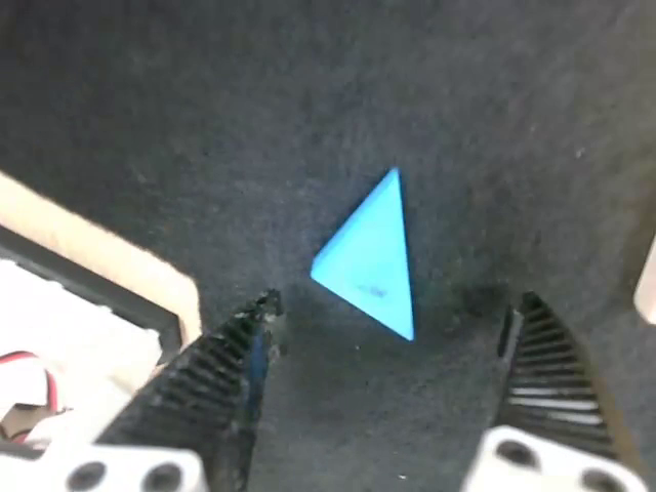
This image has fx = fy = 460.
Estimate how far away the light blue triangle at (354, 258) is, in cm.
12.0
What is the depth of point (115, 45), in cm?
10.3
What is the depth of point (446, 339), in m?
0.13
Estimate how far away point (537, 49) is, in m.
0.10
